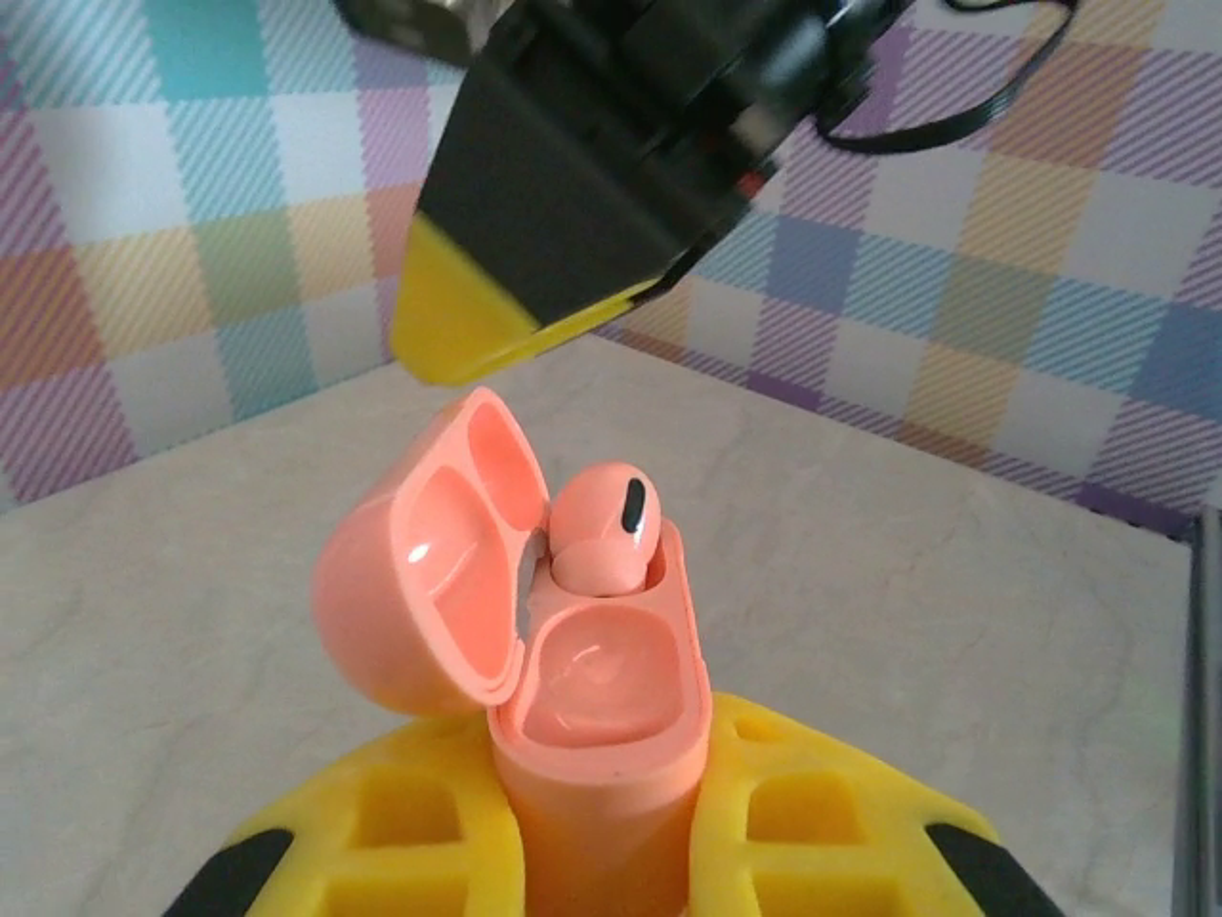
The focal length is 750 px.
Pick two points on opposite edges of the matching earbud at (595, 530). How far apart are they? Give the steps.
Physical size ≈ 1.5 cm
Opposite edges: (548, 530), (659, 530)
Size in the image = 659 − 548 = 111 px
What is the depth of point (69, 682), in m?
0.407
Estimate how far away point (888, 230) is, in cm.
71.7
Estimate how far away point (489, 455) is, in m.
0.103
